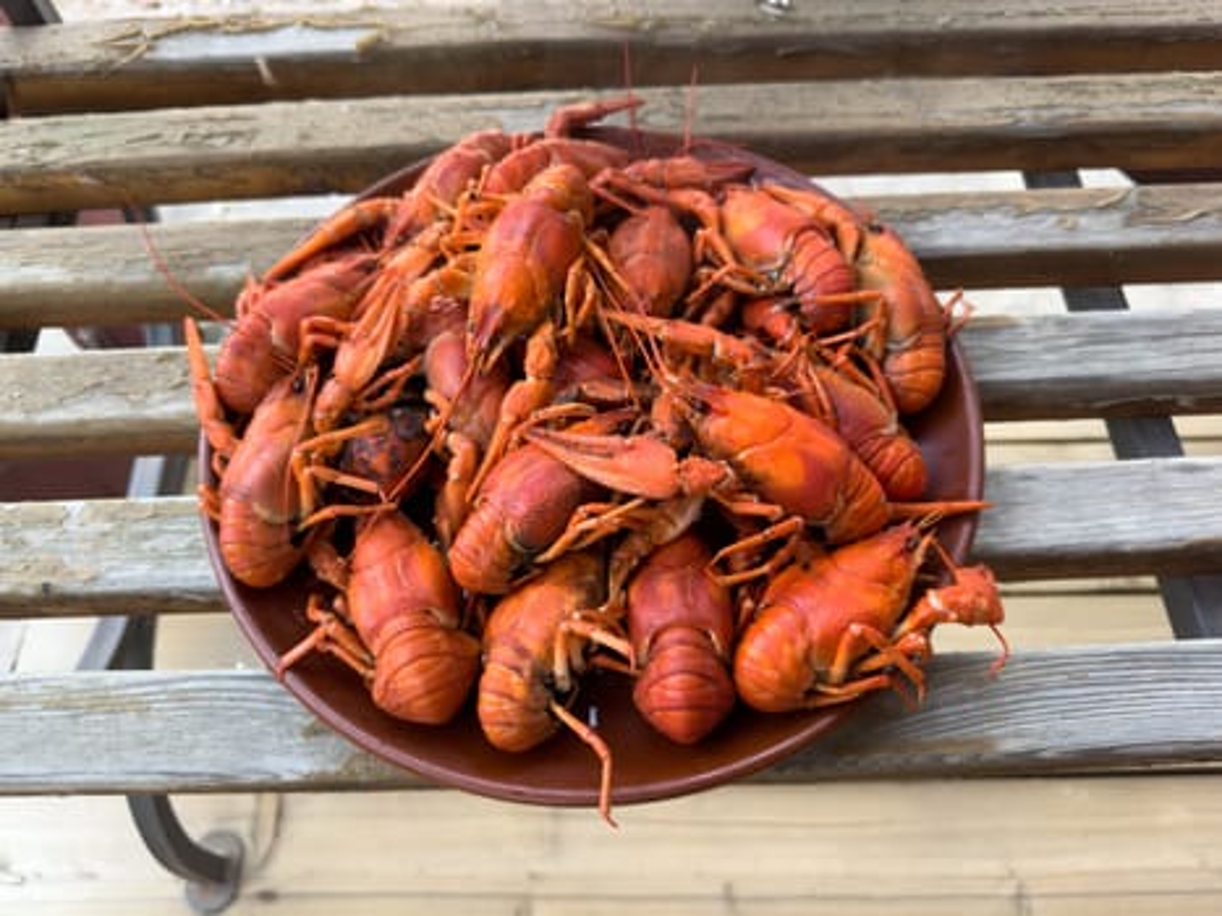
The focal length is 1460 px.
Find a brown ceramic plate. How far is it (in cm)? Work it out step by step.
Position in the image: (600, 689)
Edge pixels: (365, 747), (982, 448)
Span in the image = √((982 - 365)² + (747 - 448)²) = 686 px
Physical span ≈ 23.3 cm
Distance = focal length · physical span / span in the image = 1460 · 23.3 / 686 = 49.6 cm
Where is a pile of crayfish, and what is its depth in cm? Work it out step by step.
Position in the image: (595, 443)
Edge pixels: (194, 396), (979, 506)
Span in the image = √((979 - 194)² + (506 - 396)²) = 793 px
Physical span ≈ 29.1 cm
Distance = focal length · physical span / span in the image = 1460 · 29.1 / 793 = 53.6 cm
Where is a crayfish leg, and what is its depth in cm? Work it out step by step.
Position in the image: (597, 749)
Edge pixels: (553, 700), (618, 825)
Span in the image = √((618 - 553)² + (825 - 700)²) = 141 px
Physical span ≈ 4.7 cm
Distance = focal length · physical span / span in the image = 1460 · 4.7 / 141 = 48.7 cm
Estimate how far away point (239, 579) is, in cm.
52.0
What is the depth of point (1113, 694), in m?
0.566
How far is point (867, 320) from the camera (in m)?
0.571
